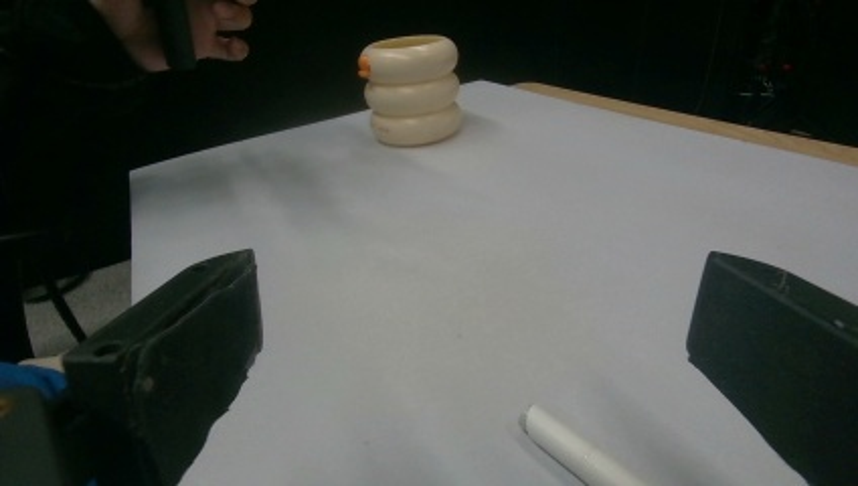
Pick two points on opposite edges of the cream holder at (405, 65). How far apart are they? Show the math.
True size ≈ 9.7 cm
Edges: (364, 94), (457, 87)
Apparent size = √((457 − 364)² + (94 − 87)²) = 93 px
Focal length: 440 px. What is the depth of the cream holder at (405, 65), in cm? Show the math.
Distance = focal length × true size ÷ apparent size = 440 × 9.7 ÷ 93 = 45.9 cm
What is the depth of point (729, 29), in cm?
131.6
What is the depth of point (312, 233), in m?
0.339
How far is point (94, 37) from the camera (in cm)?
34.7
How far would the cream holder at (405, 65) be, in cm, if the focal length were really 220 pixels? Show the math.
Distance = focal length × true size ÷ apparent size = 220 × 9.7 ÷ 93 = 22.9 cm
